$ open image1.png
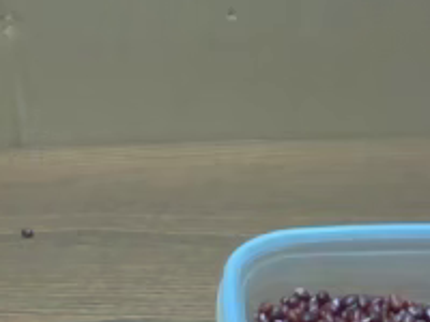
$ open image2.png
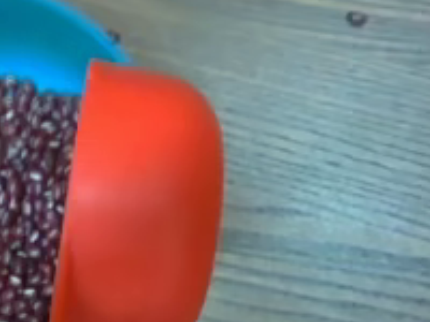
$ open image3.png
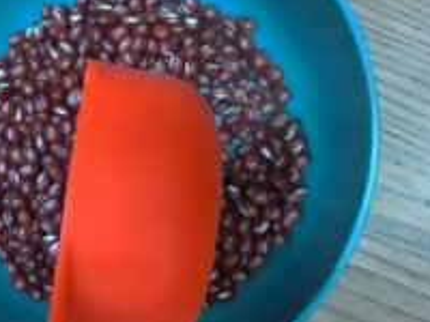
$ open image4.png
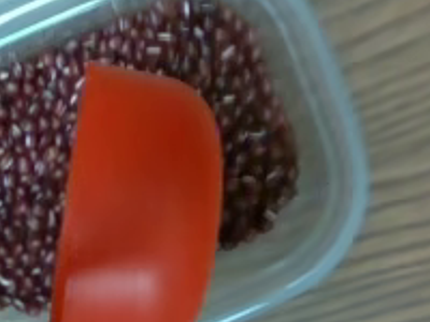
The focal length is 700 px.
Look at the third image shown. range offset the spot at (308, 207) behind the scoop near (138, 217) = 13.4cm.
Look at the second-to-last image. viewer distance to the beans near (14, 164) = 25.8cm.
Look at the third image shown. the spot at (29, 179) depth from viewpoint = 25.7cm.
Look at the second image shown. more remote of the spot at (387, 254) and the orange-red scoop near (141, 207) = The spot at (387, 254).
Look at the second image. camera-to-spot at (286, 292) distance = 33.1cm.
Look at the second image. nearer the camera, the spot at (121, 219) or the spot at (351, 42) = The spot at (121, 219).
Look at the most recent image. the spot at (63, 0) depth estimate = 20.4cm.
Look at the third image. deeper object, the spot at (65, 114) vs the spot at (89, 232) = The spot at (65, 114).
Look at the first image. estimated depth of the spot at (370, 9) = 59.1cm.
